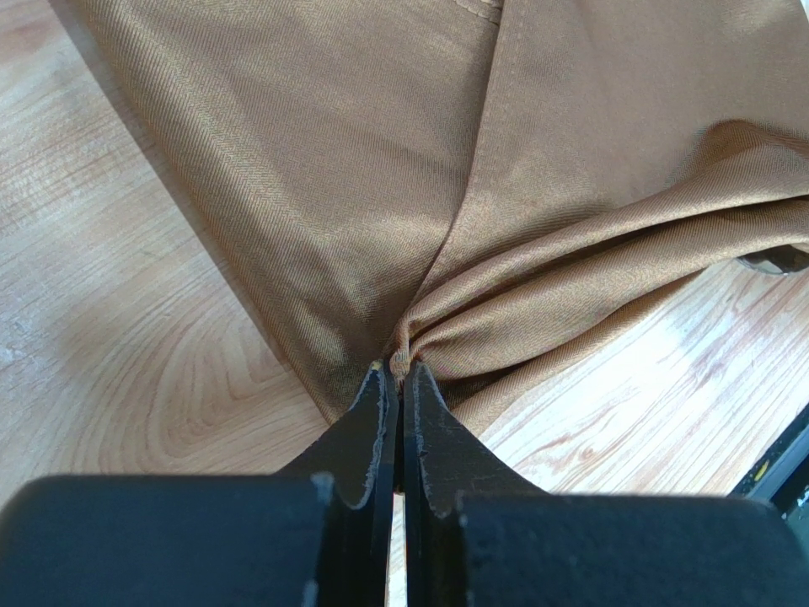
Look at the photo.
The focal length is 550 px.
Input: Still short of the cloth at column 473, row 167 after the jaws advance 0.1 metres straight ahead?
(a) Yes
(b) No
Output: b
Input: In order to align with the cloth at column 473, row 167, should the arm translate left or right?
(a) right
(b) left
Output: a
